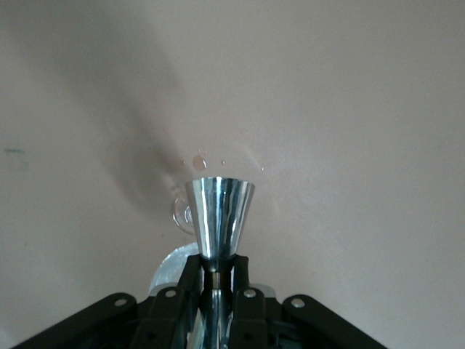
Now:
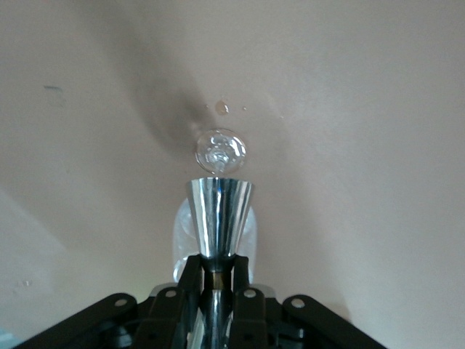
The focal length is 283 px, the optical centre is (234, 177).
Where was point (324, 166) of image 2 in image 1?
[312, 218]
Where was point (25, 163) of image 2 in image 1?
out of view
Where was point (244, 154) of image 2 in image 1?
hidden
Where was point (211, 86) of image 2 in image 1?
[187, 141]
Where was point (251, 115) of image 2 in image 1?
[231, 169]
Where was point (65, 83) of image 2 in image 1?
[29, 145]
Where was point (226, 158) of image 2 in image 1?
hidden
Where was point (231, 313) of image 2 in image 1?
moved
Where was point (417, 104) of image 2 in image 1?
[395, 148]
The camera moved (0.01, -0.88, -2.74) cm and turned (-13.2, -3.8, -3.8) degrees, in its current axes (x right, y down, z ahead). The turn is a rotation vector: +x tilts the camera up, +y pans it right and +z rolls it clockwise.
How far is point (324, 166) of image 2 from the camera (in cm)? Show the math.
In image 1: (312, 218)
Lens distortion: small
Without the rotation = (312, 218) rotated by (13.2, 3.8, 3.8) degrees = (331, 158)
Shift in y = 158 - 166 = -8 px, too small to triangulate
Depth ≈ 39.5 cm
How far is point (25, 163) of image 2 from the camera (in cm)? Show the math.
In image 1: out of view, so can't triangulate
Depth ≈ 38.5 cm
